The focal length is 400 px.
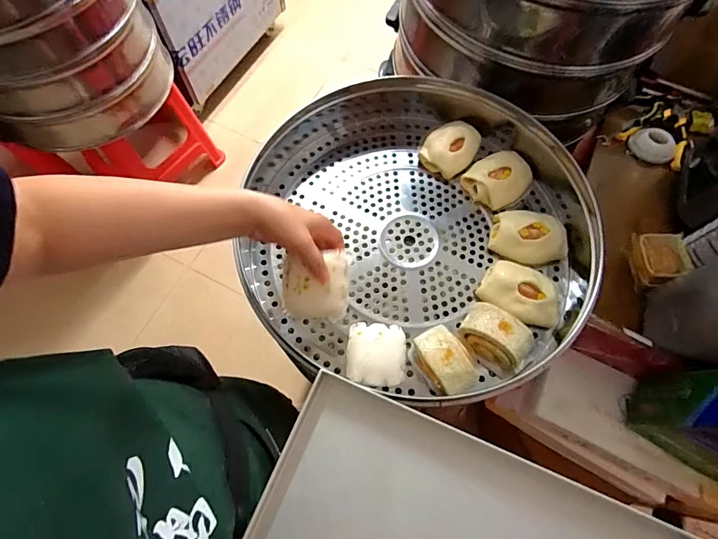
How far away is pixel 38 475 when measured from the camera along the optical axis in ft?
0.592

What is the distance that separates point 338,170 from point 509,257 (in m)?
0.324

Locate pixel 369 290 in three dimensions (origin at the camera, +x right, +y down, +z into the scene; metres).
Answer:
(0.016, 0.033, 0.611)

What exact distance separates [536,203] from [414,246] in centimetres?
23.4

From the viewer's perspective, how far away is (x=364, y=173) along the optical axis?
0.687 m

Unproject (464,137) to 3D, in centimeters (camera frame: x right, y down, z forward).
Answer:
(18.3, -22.9, 68.8)

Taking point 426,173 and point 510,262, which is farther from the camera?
point 426,173

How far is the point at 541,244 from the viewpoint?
0.617 m

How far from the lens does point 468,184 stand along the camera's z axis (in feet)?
2.204

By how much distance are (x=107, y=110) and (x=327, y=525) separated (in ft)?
3.738

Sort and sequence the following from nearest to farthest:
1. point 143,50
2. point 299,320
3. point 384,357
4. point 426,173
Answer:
point 384,357 → point 299,320 → point 426,173 → point 143,50

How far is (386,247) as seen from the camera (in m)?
0.641

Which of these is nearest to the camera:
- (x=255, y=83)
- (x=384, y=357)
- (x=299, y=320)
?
(x=384, y=357)

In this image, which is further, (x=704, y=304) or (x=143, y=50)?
(x=143, y=50)

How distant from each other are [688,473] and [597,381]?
21.0 cm

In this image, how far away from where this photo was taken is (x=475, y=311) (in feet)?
1.844

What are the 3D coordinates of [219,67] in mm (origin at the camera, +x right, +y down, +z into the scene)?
(-582, -843, 1651)

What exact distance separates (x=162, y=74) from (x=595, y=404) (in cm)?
135.7

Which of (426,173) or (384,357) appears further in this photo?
(426,173)

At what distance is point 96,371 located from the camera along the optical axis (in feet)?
0.761

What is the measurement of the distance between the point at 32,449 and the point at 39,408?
0.060 ft

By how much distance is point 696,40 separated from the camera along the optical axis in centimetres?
87.6

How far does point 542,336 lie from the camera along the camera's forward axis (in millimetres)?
600
